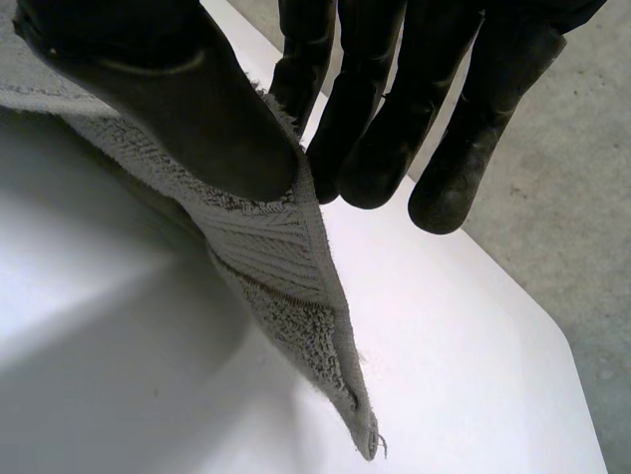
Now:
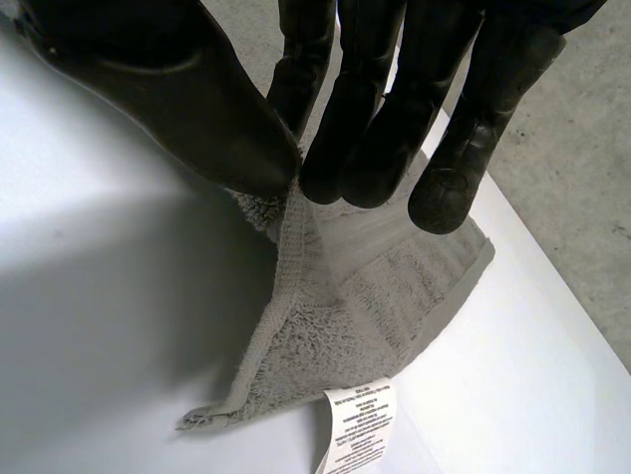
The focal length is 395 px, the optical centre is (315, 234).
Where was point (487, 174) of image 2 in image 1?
hidden
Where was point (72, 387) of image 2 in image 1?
out of view
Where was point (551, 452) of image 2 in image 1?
[484, 410]
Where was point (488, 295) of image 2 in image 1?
[405, 278]
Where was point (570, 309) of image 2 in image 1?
[490, 273]
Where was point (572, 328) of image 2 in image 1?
[493, 290]
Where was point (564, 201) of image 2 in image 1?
hidden
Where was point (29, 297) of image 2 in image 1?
out of view
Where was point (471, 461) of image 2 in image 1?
[404, 441]
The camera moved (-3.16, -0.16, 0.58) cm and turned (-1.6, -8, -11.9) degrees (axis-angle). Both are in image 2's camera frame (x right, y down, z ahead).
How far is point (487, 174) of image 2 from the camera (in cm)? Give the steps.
Match in image 1: hidden, so can't triangulate
Depth ≈ 66.3 cm
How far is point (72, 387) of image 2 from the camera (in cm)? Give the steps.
Match in image 1: out of view, so can't triangulate
Depth ≈ 13.6 cm
